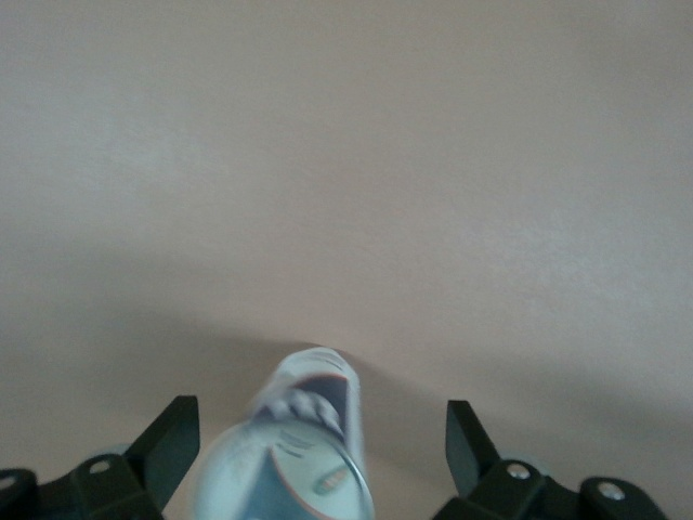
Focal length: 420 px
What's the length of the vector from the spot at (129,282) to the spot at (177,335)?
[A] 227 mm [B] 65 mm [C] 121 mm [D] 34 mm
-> [B] 65 mm
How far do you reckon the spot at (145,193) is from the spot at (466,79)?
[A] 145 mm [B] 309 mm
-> [B] 309 mm
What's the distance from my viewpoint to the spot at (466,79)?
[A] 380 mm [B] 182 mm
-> [A] 380 mm
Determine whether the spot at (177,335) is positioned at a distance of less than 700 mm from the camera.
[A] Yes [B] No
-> [A] Yes
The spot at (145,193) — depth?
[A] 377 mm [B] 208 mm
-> [A] 377 mm
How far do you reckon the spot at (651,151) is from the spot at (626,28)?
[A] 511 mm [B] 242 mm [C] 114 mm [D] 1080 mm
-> [C] 114 mm
